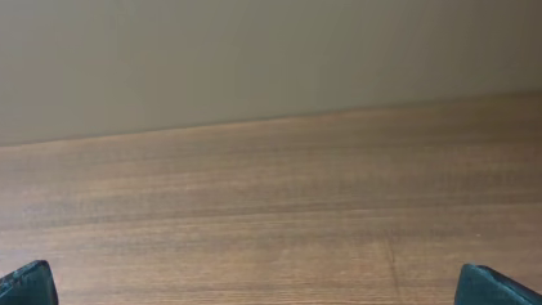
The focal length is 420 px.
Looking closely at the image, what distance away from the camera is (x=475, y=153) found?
1.555ft

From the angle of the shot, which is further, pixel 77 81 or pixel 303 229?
pixel 77 81

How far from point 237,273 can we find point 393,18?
372 mm

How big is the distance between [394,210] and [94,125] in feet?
1.527

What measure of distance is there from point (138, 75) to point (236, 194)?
0.823ft

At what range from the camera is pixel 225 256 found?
0.382 metres

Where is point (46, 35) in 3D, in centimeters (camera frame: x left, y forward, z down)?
(30.9, 56.1, -16.2)

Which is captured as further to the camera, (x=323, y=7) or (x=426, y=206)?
(x=323, y=7)

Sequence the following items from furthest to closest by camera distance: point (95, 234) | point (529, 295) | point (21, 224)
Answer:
point (21, 224)
point (95, 234)
point (529, 295)

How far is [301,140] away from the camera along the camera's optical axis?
55.4 centimetres

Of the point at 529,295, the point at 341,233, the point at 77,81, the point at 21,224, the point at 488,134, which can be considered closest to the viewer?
the point at 529,295

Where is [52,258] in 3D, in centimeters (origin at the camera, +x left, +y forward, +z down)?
(21.4, 41.0, 10.3)

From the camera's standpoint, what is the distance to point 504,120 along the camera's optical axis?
1.740ft

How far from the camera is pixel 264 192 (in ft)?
1.518

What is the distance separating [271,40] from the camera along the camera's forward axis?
0.552m

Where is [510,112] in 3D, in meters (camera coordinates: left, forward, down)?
(-0.313, 0.545, -0.052)

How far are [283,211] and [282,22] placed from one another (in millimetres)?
255

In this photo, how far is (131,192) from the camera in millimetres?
499

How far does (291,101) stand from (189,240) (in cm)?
27.2

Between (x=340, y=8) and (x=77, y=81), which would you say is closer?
(x=340, y=8)

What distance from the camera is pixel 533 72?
0.560m

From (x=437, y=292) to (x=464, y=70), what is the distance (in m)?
0.355

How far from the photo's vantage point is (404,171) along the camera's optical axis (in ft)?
1.515
